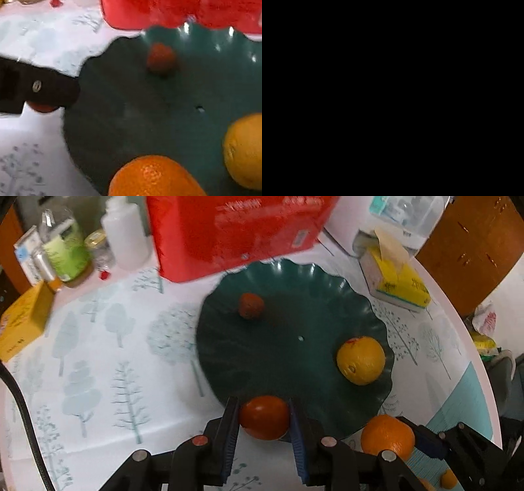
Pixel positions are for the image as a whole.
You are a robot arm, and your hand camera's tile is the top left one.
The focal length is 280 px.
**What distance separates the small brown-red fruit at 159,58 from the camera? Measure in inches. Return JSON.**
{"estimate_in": 10.7}

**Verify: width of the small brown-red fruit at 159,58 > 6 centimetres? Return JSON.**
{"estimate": false}

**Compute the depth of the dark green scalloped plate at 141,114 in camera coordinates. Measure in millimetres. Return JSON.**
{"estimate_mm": 251}

